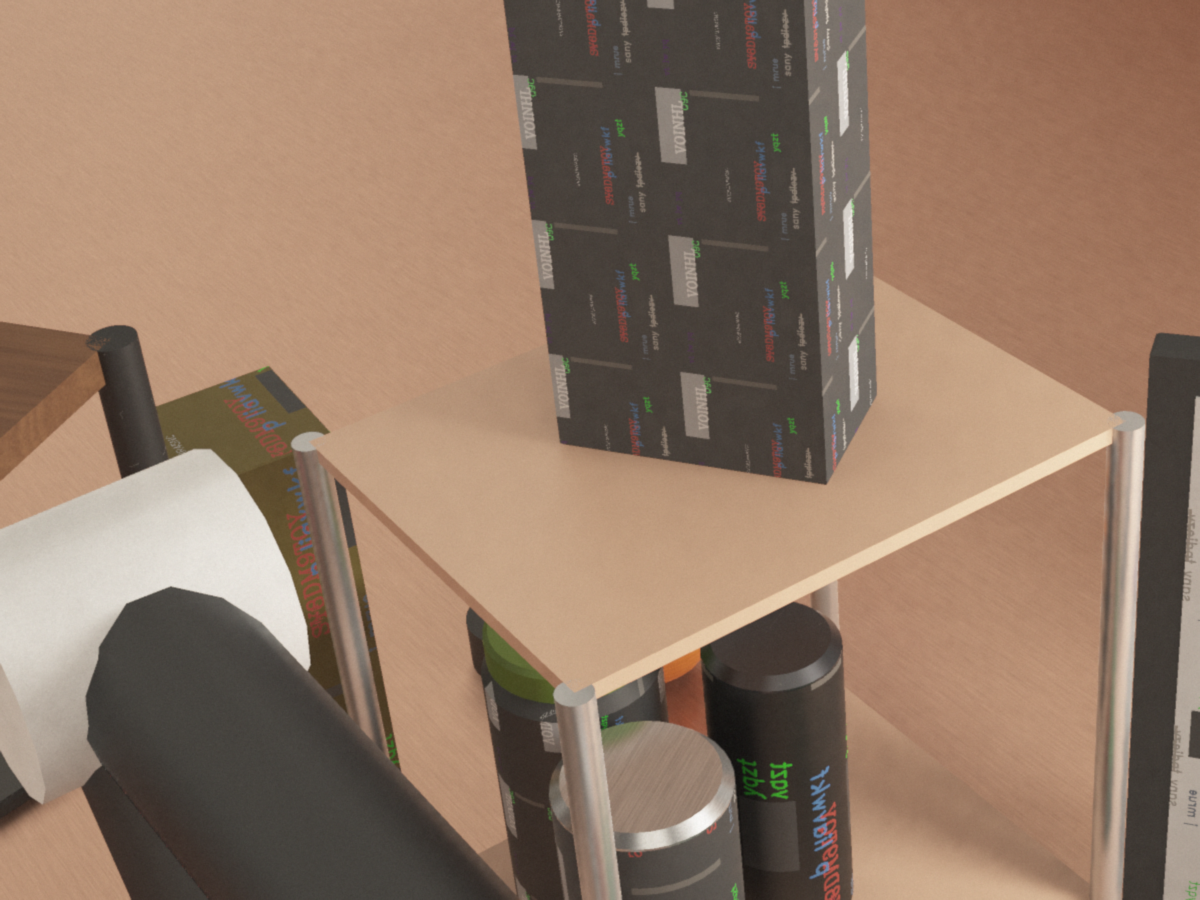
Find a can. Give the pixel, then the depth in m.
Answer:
(785, 751), 0.806 m

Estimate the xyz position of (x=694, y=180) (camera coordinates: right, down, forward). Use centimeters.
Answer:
(2.9, -8.4, 68.1)

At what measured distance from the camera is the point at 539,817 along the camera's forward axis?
831 millimetres

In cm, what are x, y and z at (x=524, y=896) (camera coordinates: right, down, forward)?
(-3.0, 17.8, 87.1)

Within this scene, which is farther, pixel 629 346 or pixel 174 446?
pixel 174 446

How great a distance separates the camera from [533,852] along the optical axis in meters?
0.846

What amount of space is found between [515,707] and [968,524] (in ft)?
1.185

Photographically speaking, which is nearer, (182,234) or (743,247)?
(743,247)

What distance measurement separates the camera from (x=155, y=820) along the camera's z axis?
1.604ft

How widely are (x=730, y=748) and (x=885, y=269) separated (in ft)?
1.829

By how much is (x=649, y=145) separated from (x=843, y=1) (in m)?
0.074

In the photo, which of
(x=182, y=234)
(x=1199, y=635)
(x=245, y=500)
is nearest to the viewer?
(x=1199, y=635)

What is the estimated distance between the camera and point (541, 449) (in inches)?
30.01

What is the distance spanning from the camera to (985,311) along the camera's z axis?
4.134ft

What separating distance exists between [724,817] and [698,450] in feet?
0.425

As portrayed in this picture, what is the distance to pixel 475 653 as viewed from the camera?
3.355ft

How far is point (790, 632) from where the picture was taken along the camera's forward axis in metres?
0.810

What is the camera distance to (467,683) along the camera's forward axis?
1025 mm
